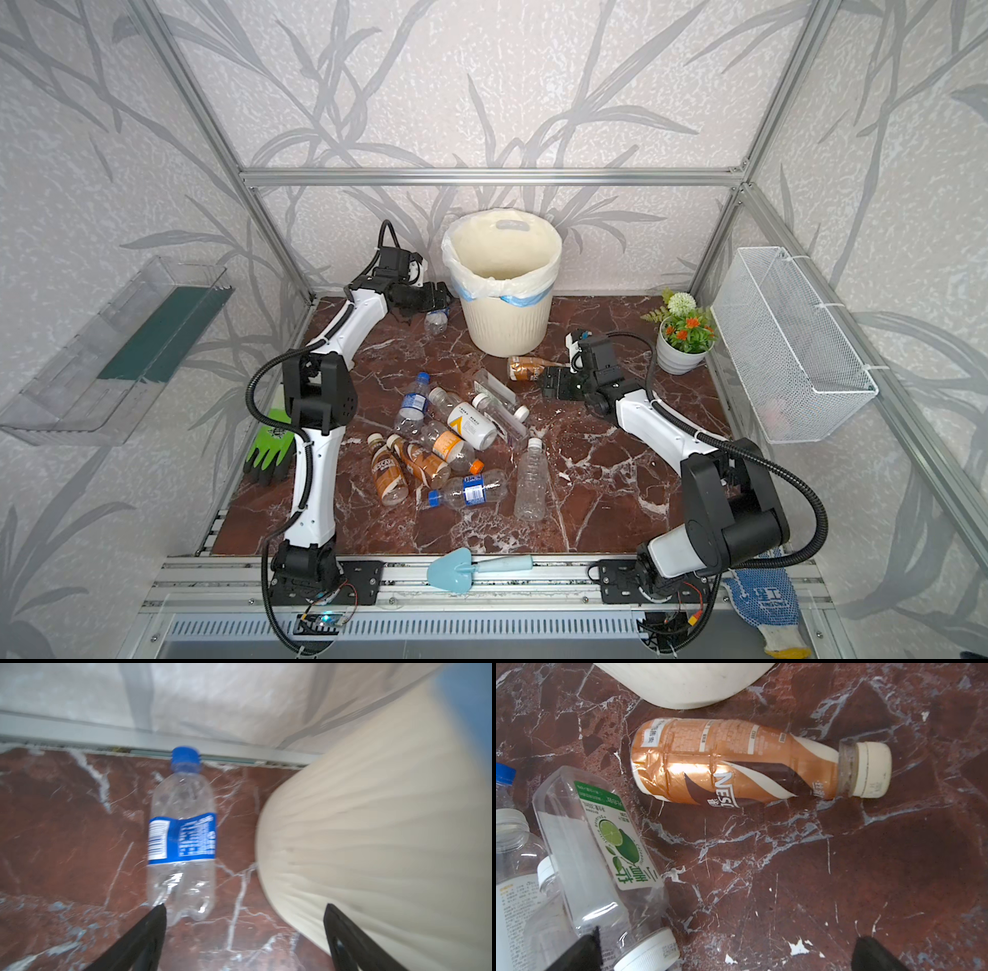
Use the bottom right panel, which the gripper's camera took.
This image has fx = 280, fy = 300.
Along the camera's viewing axis, the brown-labelled bottle located at [735, 766] is 0.168 metres out.
The distance between the camera and the point at [647, 727] comes out to 0.186 metres.
The point at [558, 816] lies at a distance from the brown-labelled bottle located at [735, 766] of about 0.139 metres.
The image puts the point at [537, 962] at a depth of 0.189 metres.
The point at [569, 726] is more remote from the camera than the point at [846, 738] by 0.101 metres.
The camera is separated from the point at [558, 816] by 0.199 metres.
The point at [537, 781] has a depth from the camera of 0.308 metres.
